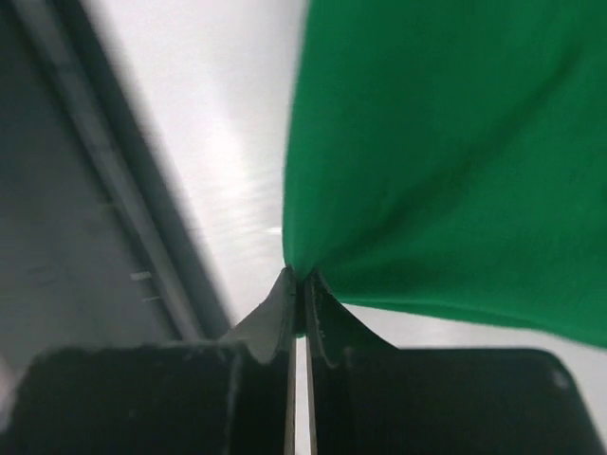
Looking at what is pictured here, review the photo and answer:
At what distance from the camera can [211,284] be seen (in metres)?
0.193

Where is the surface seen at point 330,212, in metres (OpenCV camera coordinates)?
(0.012, -0.009, 0.161)

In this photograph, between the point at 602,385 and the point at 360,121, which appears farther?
the point at 602,385

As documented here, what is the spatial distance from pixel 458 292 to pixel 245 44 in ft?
0.453

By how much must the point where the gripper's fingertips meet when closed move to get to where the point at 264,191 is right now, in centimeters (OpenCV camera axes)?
(-1.7, -3.6, 2.1)

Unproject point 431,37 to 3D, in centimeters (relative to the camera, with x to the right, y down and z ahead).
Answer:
(4.6, -7.0, 13.1)

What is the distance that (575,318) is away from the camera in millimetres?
160

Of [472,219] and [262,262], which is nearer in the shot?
[472,219]

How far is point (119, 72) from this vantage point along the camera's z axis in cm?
16.1

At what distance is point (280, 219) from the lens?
174 millimetres

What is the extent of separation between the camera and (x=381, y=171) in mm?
153

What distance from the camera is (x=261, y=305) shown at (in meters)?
0.103

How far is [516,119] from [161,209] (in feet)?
0.524

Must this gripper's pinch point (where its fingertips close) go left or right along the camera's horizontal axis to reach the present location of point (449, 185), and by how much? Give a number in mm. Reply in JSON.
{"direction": "right", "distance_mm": 60}

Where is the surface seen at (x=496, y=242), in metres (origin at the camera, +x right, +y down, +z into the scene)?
(0.081, 0.004, 0.154)

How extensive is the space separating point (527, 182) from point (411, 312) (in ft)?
0.250

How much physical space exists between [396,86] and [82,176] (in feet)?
0.504

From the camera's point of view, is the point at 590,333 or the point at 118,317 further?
the point at 118,317

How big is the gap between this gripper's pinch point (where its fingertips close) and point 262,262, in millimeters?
39

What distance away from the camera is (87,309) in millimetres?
209

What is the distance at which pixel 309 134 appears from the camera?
0.154m

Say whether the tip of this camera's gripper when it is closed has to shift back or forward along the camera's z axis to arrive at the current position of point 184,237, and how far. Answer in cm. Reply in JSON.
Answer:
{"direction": "forward", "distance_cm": 3.5}

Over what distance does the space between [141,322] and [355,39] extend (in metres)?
0.180

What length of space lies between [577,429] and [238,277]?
16.9 centimetres

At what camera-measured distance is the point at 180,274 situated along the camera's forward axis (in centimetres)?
19.3
